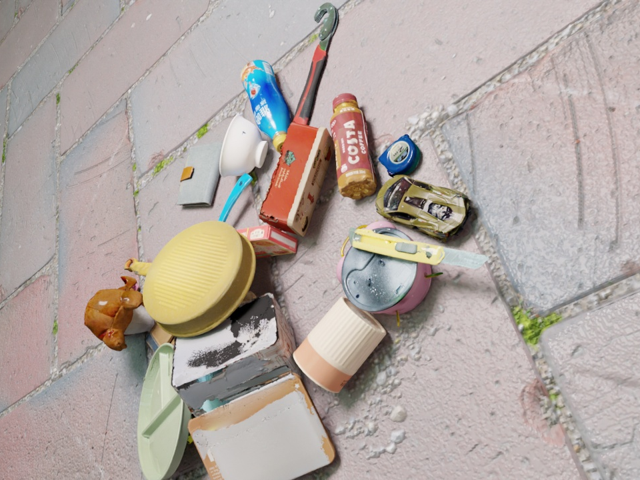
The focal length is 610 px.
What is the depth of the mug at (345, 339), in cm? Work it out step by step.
Edge pixels: (367, 312), (310, 380)
Physical size ≈ 12.3 cm
Size in the image = √((367 - 310)² + (380 - 312)²) = 89 px
Distance from the camera = focal length × physical size / size in the image = 610 × 12.3 / 89 = 84.3 cm
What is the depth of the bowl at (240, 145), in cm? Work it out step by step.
Edge pixels: (238, 114), (238, 176)
Physical size ≈ 11.3 cm
Size in the image = 176 - 114 = 62 px
Distance from the camera = focal length × physical size / size in the image = 610 × 11.3 / 62 = 111.2 cm
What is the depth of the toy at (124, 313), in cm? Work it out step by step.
Edge pixels: (84, 324), (137, 284)
Physical size ≈ 12.8 cm
Size in the image = √((137 - 84)² + (324 - 284)²) = 66 px
Distance from the camera = focal length × physical size / size in the image = 610 × 12.8 / 66 = 118.3 cm
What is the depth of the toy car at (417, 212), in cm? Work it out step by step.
Edge pixels: (378, 192), (465, 221)
Physical size ≈ 12.8 cm
Size in the image = √((465 - 378)² + (221 - 192)²) = 92 px
Distance from the camera = focal length × physical size / size in the image = 610 × 12.8 / 92 = 84.9 cm
